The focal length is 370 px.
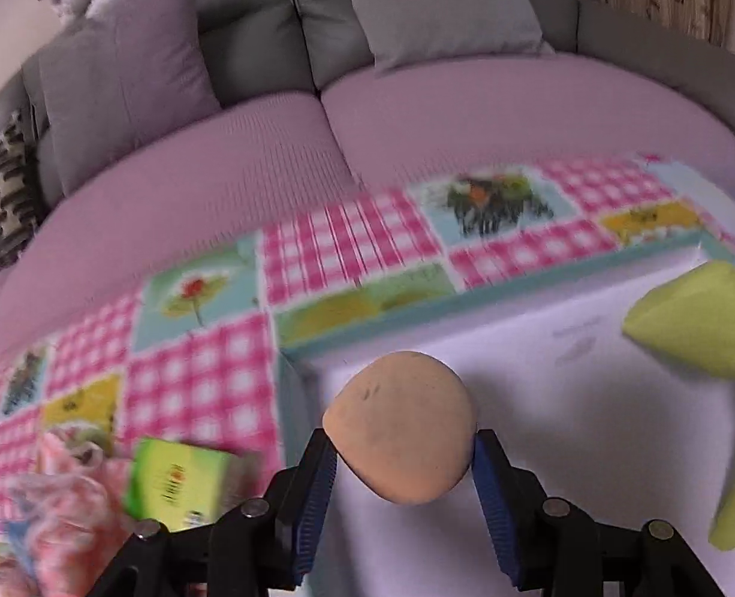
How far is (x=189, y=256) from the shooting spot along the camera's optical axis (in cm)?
32.6

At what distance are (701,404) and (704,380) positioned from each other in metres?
0.017

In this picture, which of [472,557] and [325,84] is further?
[325,84]

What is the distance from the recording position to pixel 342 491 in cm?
15.1

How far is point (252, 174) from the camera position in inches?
16.55

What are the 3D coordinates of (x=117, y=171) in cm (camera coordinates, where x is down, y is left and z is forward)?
(-27.1, 50.2, 58.4)

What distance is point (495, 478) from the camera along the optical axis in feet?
0.269

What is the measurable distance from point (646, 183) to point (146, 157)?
76.6cm

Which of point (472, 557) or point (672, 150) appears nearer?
point (472, 557)

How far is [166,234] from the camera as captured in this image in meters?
0.372

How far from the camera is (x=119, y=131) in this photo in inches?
22.23

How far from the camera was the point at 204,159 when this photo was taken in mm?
489

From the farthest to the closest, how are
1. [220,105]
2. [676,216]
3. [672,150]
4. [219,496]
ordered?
[220,105]
[672,150]
[676,216]
[219,496]

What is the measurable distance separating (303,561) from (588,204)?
0.305 meters

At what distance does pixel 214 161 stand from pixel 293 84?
38.7 centimetres

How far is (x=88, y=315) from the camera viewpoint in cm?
29.0

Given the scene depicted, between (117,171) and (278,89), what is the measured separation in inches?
15.12

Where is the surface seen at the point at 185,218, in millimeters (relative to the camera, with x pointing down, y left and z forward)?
(-97, 211, 384)

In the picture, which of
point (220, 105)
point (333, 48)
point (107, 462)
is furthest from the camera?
point (333, 48)

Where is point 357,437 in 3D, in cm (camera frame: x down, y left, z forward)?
(4.2, 0.4, 10.6)

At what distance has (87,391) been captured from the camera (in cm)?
22.6

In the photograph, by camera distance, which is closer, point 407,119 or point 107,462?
point 107,462

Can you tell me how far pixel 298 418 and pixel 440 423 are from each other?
0.274ft
